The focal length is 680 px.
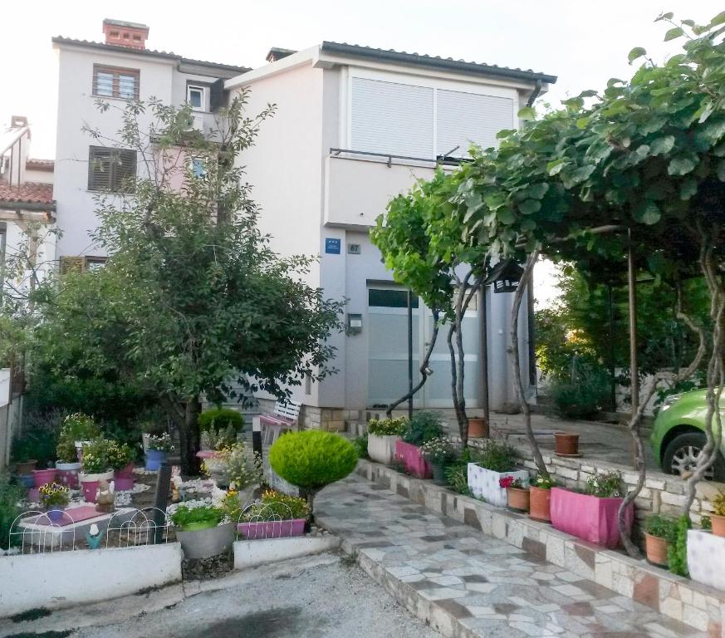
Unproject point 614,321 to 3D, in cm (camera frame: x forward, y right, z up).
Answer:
(1227, 459, -4)

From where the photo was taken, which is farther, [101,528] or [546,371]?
[546,371]

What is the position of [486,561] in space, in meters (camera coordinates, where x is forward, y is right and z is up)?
(5.71, 1.05, -2.05)

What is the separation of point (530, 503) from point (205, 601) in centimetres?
302

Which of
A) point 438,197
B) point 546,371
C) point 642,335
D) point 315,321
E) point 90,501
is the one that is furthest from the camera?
point 546,371

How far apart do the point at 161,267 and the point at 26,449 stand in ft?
11.3

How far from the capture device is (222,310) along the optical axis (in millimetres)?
8414

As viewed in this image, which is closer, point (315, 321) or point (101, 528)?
point (101, 528)

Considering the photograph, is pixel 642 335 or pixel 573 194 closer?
pixel 573 194

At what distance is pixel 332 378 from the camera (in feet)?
39.3

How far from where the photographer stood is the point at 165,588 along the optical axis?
5742 millimetres

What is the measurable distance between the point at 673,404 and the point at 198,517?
15.3 feet

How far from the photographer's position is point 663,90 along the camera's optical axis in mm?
4211

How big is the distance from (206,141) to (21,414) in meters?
5.15

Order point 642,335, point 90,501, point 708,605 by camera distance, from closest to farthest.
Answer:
point 708,605, point 90,501, point 642,335

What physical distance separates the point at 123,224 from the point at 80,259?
3.55 meters

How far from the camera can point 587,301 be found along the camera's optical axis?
12656mm

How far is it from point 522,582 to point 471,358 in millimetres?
8340

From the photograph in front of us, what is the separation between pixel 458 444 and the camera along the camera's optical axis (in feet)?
27.5

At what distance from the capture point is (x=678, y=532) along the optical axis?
4688 millimetres

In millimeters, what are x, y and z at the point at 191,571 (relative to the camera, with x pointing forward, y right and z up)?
(5988, -1518, -2236)

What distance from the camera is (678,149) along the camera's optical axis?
434cm

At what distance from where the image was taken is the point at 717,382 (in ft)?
17.2
